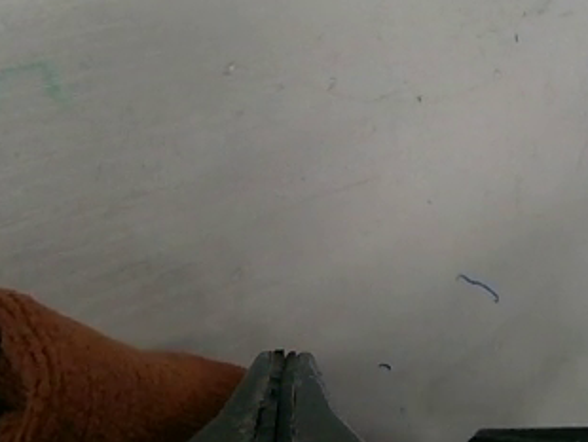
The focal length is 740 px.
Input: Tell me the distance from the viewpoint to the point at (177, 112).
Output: The point at (177, 112) is at a depth of 16.0 cm.
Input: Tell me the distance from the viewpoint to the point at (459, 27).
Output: The point at (459, 27) is at a depth of 20.9 cm.
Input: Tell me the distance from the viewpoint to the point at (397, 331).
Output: The point at (397, 331) is at a depth of 21.2 cm.
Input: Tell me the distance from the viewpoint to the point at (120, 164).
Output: The point at (120, 164) is at a depth of 15.4 cm.
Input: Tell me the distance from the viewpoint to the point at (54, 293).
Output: The point at (54, 293) is at a depth of 14.9 cm.
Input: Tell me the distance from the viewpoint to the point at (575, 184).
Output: The point at (575, 184) is at a depth of 25.8 cm.
